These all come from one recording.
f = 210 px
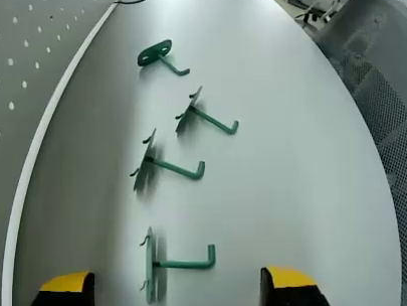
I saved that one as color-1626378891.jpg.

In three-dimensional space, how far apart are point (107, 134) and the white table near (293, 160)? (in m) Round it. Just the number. 0.15
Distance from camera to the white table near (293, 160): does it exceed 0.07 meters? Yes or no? yes
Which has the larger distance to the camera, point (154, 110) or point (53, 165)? point (154, 110)
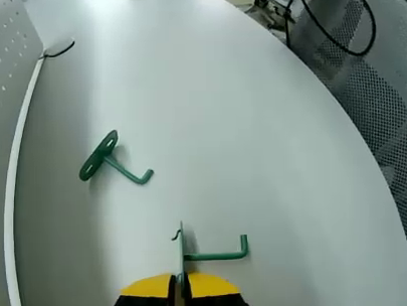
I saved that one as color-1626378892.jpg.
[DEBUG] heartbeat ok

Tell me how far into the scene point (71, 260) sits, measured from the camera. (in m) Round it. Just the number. 0.11
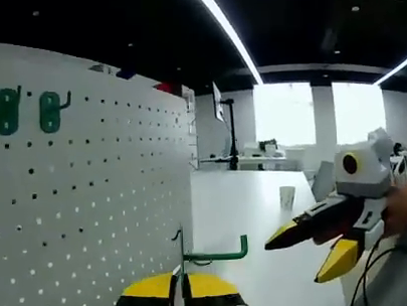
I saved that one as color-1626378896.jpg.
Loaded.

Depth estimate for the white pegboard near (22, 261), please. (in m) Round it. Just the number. 0.13
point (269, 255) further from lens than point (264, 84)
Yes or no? no
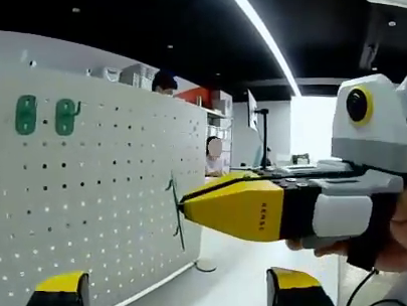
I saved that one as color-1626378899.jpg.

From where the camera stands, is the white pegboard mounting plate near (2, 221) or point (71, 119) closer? white pegboard mounting plate near (2, 221)
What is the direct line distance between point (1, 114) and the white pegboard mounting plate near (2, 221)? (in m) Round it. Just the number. 0.12
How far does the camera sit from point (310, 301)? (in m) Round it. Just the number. 0.06
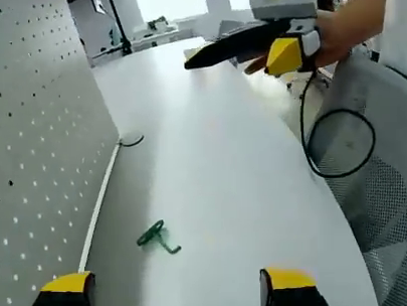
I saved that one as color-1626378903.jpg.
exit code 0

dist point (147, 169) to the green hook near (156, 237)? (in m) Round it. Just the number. 0.14
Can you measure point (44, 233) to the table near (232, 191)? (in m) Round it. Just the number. 0.25
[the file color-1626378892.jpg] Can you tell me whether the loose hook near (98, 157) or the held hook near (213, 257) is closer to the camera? held hook
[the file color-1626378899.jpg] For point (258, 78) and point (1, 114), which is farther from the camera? point (258, 78)
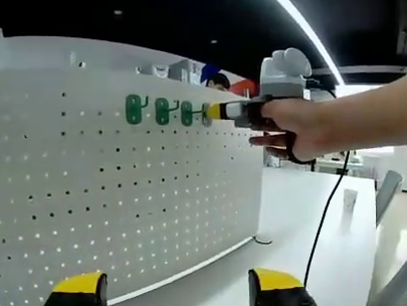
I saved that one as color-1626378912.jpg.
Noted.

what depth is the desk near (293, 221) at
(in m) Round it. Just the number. 0.67
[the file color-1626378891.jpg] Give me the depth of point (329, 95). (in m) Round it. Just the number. 0.22
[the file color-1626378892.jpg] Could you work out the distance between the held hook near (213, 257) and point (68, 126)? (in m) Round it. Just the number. 0.17
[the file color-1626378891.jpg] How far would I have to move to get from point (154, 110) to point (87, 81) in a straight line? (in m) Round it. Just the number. 0.09
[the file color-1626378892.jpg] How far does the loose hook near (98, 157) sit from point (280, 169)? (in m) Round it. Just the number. 0.14
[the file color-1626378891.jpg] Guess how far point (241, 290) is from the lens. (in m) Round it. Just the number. 0.11
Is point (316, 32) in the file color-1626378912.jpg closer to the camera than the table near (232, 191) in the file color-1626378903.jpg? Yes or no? no
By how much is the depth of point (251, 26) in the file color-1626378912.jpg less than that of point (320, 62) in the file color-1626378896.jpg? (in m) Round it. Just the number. 1.37
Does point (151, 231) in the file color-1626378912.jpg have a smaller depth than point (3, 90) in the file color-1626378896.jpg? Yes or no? no
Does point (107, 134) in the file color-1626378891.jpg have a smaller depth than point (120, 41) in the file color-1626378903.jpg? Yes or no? yes
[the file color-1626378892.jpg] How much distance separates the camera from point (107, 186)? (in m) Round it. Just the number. 0.14
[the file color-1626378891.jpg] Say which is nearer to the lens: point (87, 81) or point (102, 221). point (102, 221)
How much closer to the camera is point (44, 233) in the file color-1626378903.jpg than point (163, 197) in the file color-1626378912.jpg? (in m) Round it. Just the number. 0.17
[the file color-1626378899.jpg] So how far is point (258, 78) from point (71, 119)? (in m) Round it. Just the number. 4.93
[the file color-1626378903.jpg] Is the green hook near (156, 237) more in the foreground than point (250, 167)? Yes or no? yes
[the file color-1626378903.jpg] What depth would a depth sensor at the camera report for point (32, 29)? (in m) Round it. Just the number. 0.18
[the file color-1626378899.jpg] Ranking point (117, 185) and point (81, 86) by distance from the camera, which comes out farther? point (117, 185)
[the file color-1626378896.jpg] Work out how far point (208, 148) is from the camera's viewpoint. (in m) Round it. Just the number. 5.26
